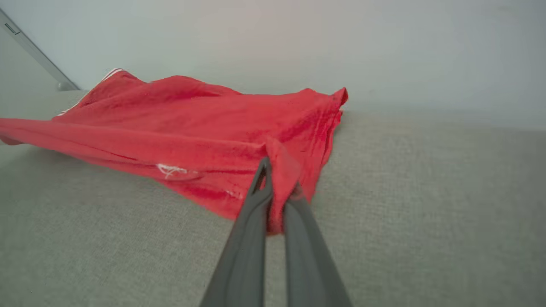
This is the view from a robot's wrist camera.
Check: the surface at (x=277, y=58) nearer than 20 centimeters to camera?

no

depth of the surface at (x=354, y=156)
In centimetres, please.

23.6

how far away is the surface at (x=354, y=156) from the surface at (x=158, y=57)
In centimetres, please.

50.4

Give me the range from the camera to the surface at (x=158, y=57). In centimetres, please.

49.3

